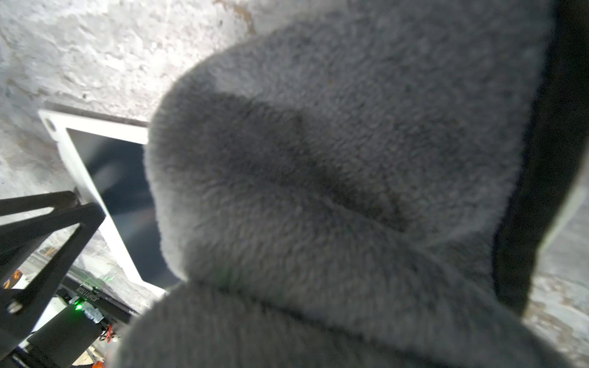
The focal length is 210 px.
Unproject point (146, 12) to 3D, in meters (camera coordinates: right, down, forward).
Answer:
(-0.054, -0.061, 0.079)

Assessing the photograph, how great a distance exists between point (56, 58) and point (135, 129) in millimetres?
52

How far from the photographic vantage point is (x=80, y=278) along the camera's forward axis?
11.61 inches

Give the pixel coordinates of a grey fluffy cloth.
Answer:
(318,175)

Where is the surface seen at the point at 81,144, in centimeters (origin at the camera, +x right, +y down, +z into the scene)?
(-13.0, -2.2, 12.9)

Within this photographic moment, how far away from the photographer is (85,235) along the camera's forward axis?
14.9cm

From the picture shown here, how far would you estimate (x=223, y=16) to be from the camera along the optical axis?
7.1 centimetres

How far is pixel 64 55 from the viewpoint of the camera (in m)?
0.10

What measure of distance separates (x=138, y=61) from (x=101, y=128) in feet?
0.17

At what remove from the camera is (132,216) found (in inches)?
5.84

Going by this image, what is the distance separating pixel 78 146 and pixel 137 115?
65 millimetres

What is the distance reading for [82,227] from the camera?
0.15 m

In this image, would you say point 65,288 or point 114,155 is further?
point 65,288

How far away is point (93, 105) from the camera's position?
4.41 inches

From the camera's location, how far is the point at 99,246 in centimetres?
20.4

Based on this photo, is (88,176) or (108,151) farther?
(88,176)
